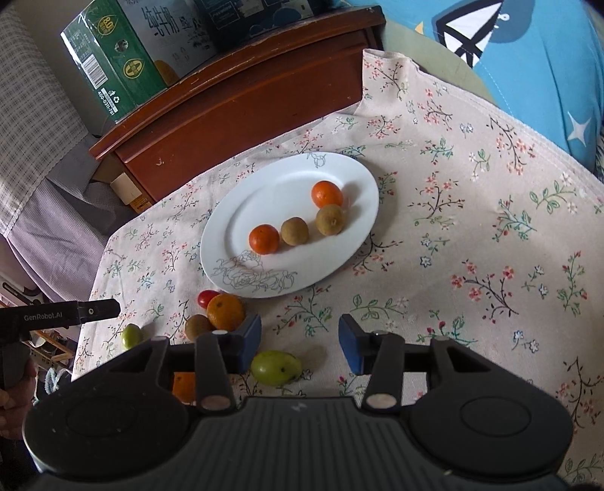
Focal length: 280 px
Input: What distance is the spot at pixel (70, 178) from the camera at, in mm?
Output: 467
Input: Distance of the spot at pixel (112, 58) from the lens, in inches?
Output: 9.9
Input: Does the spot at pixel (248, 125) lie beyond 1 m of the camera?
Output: no
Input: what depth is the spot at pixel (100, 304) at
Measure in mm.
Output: 217
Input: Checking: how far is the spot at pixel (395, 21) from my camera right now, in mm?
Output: 245
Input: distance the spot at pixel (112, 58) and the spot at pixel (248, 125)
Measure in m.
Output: 0.242
